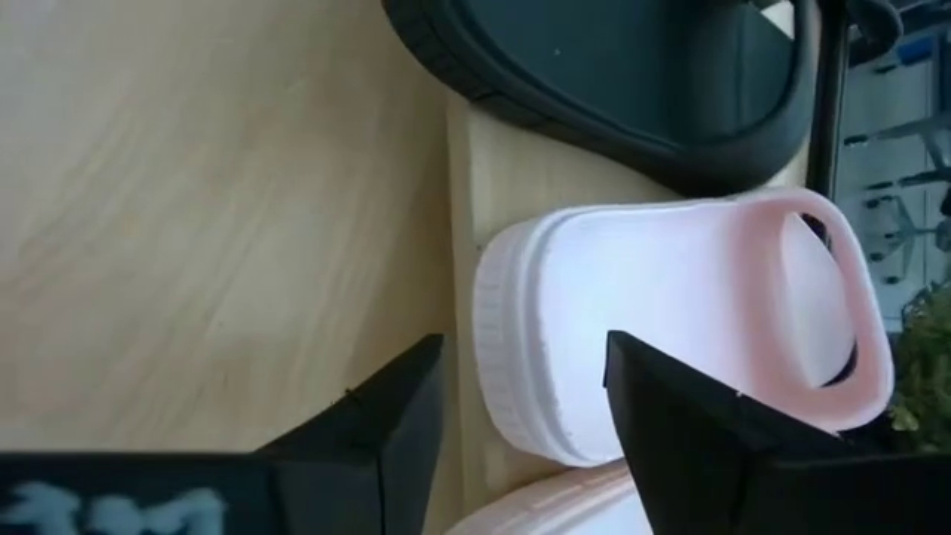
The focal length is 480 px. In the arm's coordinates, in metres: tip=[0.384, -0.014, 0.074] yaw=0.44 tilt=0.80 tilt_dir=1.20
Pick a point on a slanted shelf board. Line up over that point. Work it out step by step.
Slanted shelf board: at (523, 176)
Spot straight below the gripper: (370, 348)
Gap right in the image ≈ 0.031 m
Gap up in the image ≈ 0.058 m
Image right, in the arm's axes = (cos(yaw), sin(yaw)) = (cos(0.44), sin(0.44)) = (0.905, 0.426)
Image up, in the arm's axes = (-sin(yaw), cos(yaw)) = (-0.426, 0.905)
Move = gap right × image right + gap up × image up = 0.031 × (0.905, 0.426) + 0.058 × (-0.426, 0.905) = (0.003, 0.066) m
New position = tip + move = (0.384, -0.014) + (0.003, 0.066) = (0.387, 0.052) m
Distance to move = √(0.003² + 0.066²) = 0.066 m
Lined up before the move (within 0.02 m)? 0.066 ≥ 0.02, so no
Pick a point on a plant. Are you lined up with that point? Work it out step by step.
Plant: at (919, 407)
Spot straight below the gripper: (370, 348)
Gap right in the image ≈ 0.233 m
Gap up in the image ≈ -0.027 m
Image right, in the arm's axes = (cos(yaw), sin(yaw)) = (cos(0.44), sin(0.44)) = (0.905, 0.426)
Image up, in the arm's axes = (-sin(yaw), cos(yaw)) = (-0.426, 0.905)
Move = gap right × image right + gap up × image up = 0.233 × (0.905, 0.426) + (-0.027) × (-0.426, 0.905) = (0.222, 0.075) m
New position = tip + move = (0.384, -0.014) + (0.222, 0.075) = (0.606, 0.061) m
Distance to move = √(0.222² + 0.075²) = 0.234 m
Lined up (within 0.02 m)? 0.234 ≥ 0.02, so no
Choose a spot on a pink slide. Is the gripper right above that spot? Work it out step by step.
Pink slide: at (711, 275)
Spot straight below the gripper: (370, 348)
Gap right in the image ≈ 0.115 m
Gap up in the image ≈ 0.030 m
Image right, in the arm's axes = (cos(yaw), sin(yaw)) = (cos(0.44), sin(0.44)) = (0.905, 0.426)
Image up, in the arm's axes = (-sin(yaw), cos(yaw)) = (-0.426, 0.905)
Move = gap right × image right + gap up × image up = 0.115 × (0.905, 0.426) + 0.030 × (-0.426, 0.905) = (0.091, 0.076) m
New position = tip + move = (0.384, -0.014) + (0.091, 0.076) = (0.475, 0.062) m
Distance to move = √(0.091² + 0.076²) = 0.119 m
Lined up (within 0.02 m)? 0.119 ≥ 0.02, so no
